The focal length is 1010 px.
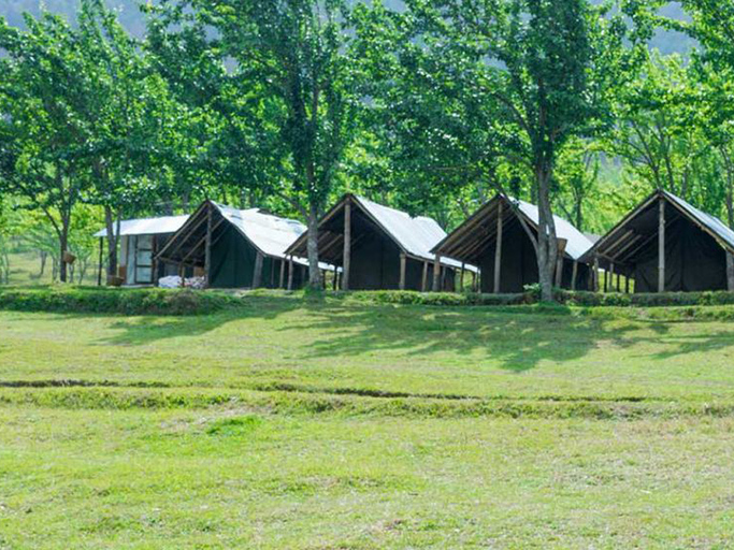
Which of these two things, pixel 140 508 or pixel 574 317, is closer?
pixel 140 508

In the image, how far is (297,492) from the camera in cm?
1211

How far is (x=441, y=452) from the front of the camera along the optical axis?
46.8ft

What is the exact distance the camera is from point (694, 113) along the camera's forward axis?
34.3 meters

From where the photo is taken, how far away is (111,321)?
31.8 m

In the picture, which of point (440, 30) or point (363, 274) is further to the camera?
point (363, 274)

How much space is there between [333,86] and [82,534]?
32.7 metres

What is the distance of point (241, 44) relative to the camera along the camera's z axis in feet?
129

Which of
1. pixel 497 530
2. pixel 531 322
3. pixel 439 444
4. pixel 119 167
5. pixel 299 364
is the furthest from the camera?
pixel 119 167

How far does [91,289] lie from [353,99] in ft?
41.8

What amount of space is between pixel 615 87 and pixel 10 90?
27184 mm

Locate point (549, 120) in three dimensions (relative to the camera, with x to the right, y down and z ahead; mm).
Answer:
(6542, -5522, 36295)

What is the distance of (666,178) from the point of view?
189ft

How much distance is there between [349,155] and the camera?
150 feet

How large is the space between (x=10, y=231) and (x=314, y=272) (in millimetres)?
29910

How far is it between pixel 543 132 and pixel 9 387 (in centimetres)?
2271

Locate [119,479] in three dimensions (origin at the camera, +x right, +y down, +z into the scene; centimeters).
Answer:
(-308, 255, 1266)

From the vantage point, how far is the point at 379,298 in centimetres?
3697

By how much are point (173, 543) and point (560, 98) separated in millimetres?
26935

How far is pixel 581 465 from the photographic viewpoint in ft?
43.6

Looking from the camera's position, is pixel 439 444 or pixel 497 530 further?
pixel 439 444

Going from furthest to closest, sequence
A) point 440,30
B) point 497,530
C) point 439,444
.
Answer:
point 440,30 > point 439,444 > point 497,530

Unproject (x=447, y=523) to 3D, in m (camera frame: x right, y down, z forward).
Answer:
(0.83, 2.56, 10.42)
